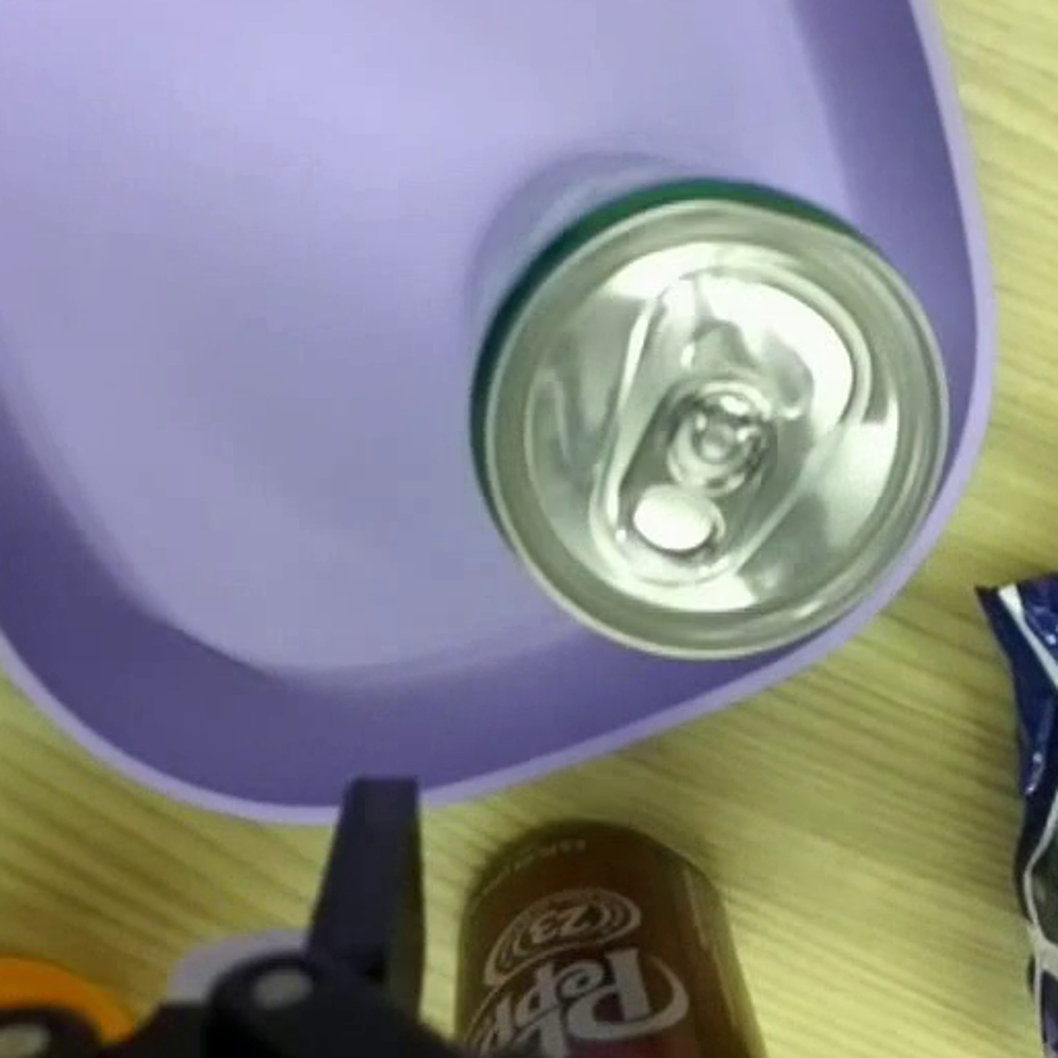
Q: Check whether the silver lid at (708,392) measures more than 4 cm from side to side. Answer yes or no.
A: yes
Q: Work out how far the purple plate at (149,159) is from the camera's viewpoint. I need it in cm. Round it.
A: ~26 cm
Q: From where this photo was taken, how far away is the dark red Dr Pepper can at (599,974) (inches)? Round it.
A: ~10 in
